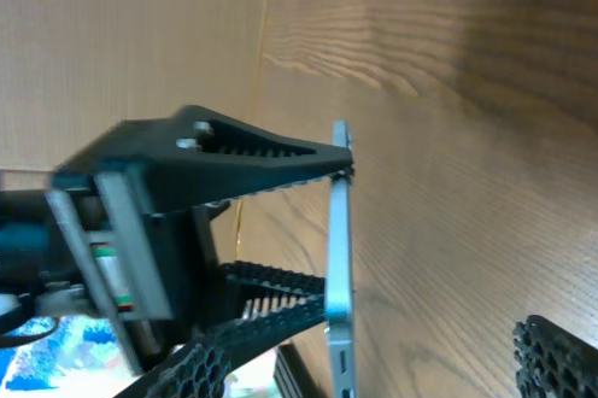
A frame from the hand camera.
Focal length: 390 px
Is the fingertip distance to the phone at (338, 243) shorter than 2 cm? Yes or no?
No
